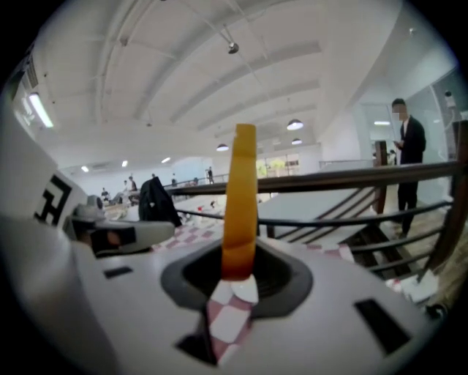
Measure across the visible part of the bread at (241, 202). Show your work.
True span: about 2.3 cm
Opposite edges: (226, 201), (256, 203)
Span in the image = sqrt((256 - 226)^2 + (203 - 201)^2) = 30 px
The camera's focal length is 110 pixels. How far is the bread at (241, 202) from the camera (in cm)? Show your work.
Distance = focal length * true span / span in the image = 110 * 2.3 / 30 = 8.4 cm
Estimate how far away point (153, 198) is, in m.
0.69
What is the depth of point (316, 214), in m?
1.41
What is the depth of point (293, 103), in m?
3.20
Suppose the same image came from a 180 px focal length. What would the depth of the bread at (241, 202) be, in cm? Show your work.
Distance = focal length * true span / span in the image = 180 * 2.3 / 30 = 13.8 cm
